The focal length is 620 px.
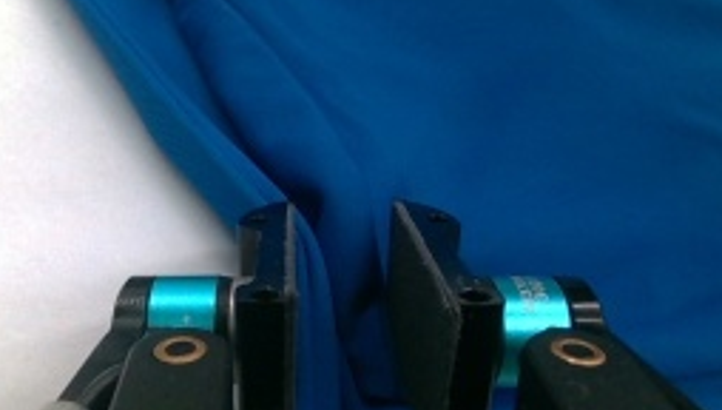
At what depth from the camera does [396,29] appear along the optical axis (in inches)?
6.23

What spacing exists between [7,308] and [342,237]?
59 mm

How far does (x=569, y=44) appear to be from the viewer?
176mm

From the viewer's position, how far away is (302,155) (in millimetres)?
118

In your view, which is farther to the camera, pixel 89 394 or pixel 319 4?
pixel 319 4

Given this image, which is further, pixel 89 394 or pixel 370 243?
pixel 370 243

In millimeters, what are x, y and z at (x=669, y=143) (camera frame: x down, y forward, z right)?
(-15, 170, 79)

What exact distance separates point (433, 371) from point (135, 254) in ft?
0.196

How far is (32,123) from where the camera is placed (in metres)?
0.121

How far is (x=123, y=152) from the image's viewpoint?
0.123 meters

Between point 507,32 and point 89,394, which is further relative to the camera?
point 507,32

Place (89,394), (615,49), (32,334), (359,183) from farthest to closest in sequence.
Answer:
(615,49), (359,183), (32,334), (89,394)

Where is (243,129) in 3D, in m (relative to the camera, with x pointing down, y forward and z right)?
(-0.015, 0.121, -0.023)

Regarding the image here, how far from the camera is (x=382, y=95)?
14.1 centimetres

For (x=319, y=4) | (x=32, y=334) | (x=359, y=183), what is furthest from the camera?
(x=319, y=4)

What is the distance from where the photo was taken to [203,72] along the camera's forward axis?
12.9 cm

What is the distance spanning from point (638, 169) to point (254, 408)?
0.120 m

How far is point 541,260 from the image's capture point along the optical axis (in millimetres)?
129

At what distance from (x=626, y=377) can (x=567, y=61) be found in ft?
0.391

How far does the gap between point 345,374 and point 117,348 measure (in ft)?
0.124

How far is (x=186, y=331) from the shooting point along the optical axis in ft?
0.237

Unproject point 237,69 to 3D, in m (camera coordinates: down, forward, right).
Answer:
(-0.028, 0.128, -0.026)

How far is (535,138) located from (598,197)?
0.065 ft
